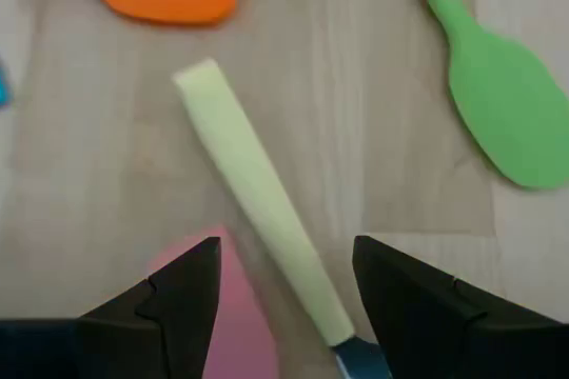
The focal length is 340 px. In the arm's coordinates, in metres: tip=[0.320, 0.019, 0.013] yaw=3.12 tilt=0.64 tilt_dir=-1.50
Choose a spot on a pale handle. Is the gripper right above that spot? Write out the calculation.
Pale handle: pixel (257, 200)
Going straight down, the gripper lands at: (286, 252)
Gap right in the image ≈ -0.010 m
Gap up in the image ≈ 0.019 m
Image right, in the arm's axes = (cos(yaw), sin(yaw)) = (cos(3.12), sin(3.12)) = (-1.000, 0.022)
Image up, in the arm's axes = (-sin(yaw), cos(yaw)) = (-0.022, -1.000)
Move = gap right × image right + gap up × image up = -0.010 × (-1.000, 0.022) + 0.019 × (-0.022, -1.000) = (0.010, -0.019) m
New position = tip + move = (0.320, 0.019) + (0.010, -0.019) = (0.330, 0.000) m
Length of the move = √(0.010² + (-0.019)²) = 0.021 m
Lined up (within 0.02 m)? 0.021 ≥ 0.02, so no
